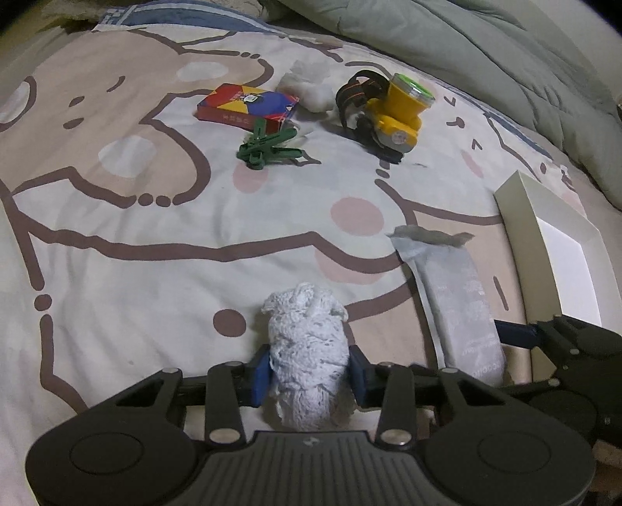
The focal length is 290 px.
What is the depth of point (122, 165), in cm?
19.2
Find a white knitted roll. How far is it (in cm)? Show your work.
Location: (307, 350)
Edge pixels: (270, 361), (349, 352)
Size in the image = √((349 − 270)² + (361 − 352)²) = 80 px
Physical size ≈ 3.7 cm
Distance from the camera = focal length × physical size / size in the image = 290 × 3.7 / 80 = 13.4 cm
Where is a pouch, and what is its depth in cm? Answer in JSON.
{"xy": [455, 304], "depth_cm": 20.2}
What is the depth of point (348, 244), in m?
0.216
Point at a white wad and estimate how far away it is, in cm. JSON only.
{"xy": [311, 86], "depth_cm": 25.9}
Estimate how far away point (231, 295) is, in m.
0.178
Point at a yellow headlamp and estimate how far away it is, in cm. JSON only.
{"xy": [393, 113], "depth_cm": 25.4}
